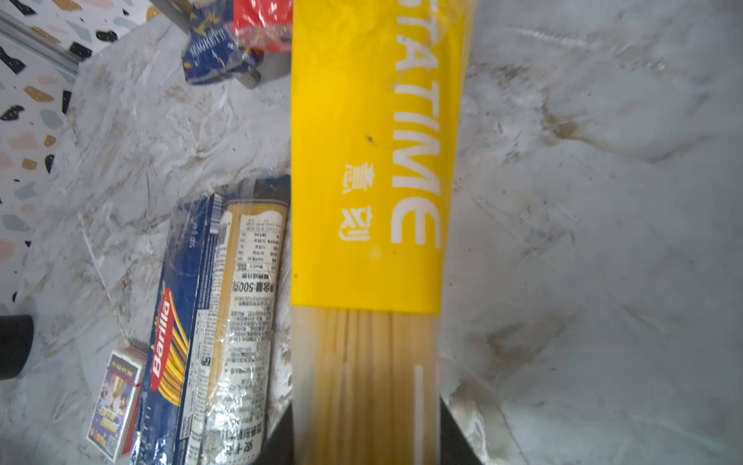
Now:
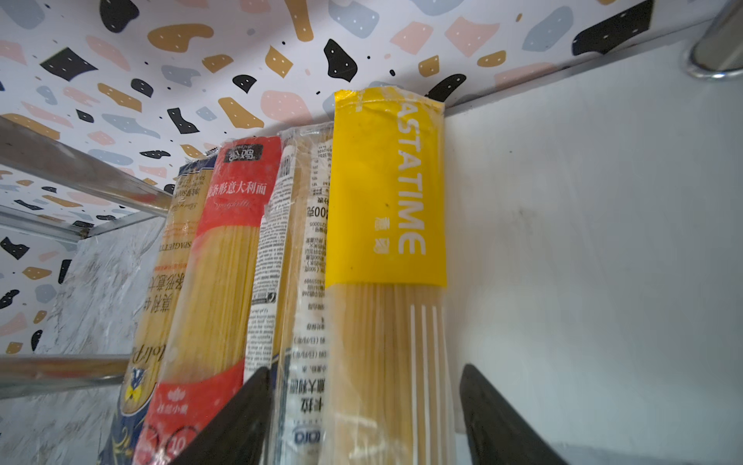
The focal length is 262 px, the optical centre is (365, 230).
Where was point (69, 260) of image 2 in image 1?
[69, 93]
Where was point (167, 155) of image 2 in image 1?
out of view
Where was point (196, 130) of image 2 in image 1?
out of view
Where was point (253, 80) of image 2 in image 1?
out of view
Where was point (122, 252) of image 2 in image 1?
[134, 51]
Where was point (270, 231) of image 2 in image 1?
out of view
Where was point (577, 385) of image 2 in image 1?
out of view
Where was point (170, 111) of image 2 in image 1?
out of view
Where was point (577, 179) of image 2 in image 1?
out of view
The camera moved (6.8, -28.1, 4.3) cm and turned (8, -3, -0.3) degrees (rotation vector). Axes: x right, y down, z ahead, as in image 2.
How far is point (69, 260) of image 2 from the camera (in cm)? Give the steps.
Match in image 1: (69, 93)
Lens distortion: small, but non-square pixels can throw off triangulation
Estimated depth ≈ 63.4 cm
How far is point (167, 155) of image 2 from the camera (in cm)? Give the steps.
Match in image 1: out of view, so can't triangulate
Estimated depth ≈ 40.5 cm
